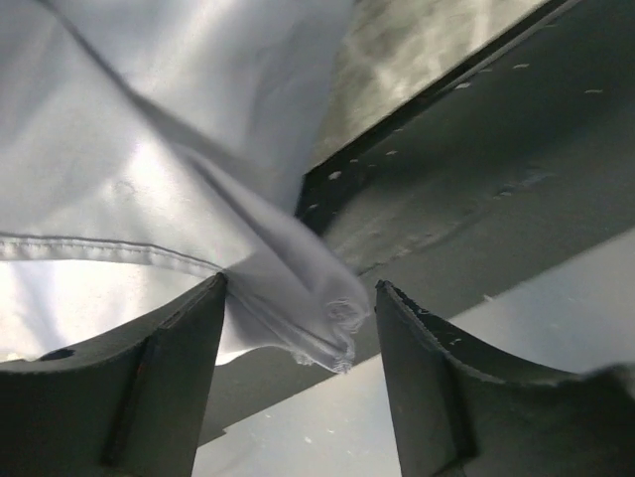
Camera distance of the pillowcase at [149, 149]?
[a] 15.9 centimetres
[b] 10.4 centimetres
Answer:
[a] 15.9 centimetres
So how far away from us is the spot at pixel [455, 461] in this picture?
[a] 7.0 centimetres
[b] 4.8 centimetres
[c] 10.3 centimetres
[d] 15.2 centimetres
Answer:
[a] 7.0 centimetres
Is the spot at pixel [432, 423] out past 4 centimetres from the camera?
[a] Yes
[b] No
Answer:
[a] Yes
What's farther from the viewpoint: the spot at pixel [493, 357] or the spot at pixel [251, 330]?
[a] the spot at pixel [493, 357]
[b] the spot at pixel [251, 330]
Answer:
[b] the spot at pixel [251, 330]
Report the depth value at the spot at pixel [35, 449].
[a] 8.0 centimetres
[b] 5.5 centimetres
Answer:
[b] 5.5 centimetres
